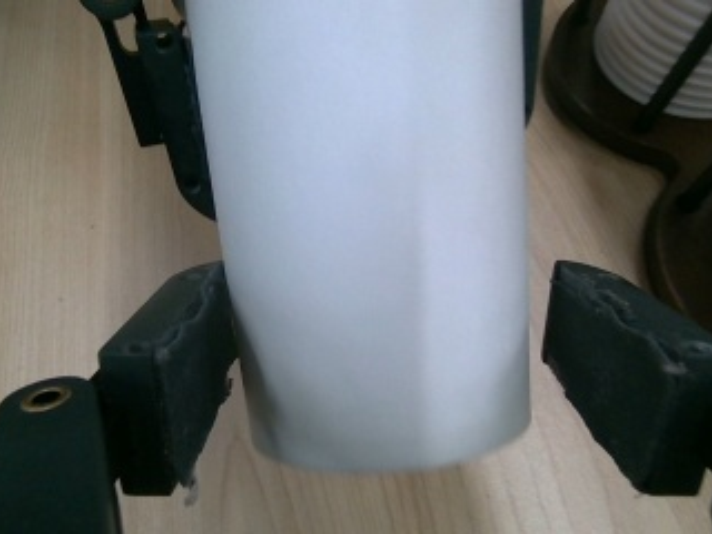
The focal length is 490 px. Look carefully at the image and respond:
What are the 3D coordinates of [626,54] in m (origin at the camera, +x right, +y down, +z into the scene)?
(0.107, -0.084, 0.190)

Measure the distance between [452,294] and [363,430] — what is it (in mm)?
34

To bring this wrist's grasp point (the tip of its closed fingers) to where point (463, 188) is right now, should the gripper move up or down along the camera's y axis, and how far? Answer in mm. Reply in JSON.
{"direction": "up", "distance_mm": 18}

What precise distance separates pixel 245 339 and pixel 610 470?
13.1cm

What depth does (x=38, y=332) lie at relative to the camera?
187 mm

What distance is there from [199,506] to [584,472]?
12.4cm

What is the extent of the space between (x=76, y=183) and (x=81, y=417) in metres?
0.191

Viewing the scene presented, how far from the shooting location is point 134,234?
0.665 feet

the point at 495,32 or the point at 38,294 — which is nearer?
the point at 495,32

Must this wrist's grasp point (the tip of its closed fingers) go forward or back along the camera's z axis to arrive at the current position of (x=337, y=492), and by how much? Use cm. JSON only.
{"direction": "forward", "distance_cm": 4.2}

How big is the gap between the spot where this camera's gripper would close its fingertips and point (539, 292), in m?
0.090

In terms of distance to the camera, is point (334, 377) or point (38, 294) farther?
point (38, 294)

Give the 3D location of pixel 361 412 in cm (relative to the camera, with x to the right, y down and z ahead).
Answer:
(0.1, 2.7, 8.9)

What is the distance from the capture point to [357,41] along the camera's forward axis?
0.208 feet

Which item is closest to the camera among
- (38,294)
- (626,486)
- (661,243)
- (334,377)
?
(334,377)

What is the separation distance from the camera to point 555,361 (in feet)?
0.302

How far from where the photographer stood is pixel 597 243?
0.186 meters

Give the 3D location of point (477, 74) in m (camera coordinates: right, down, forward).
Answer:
(0.017, -0.027, 0.068)

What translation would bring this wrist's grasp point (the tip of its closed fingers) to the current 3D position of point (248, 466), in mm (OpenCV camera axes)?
(-43, 60, 48)

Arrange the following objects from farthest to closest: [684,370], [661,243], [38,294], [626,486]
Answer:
1. [38,294]
2. [661,243]
3. [626,486]
4. [684,370]

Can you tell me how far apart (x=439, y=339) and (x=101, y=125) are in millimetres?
223

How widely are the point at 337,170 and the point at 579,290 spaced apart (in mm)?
48

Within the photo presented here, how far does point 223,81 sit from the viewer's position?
87 mm

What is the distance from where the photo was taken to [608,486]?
0.150 meters

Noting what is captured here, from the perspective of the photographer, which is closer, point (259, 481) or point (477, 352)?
point (477, 352)

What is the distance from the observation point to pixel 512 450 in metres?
0.157

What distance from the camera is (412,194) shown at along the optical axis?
6.9cm
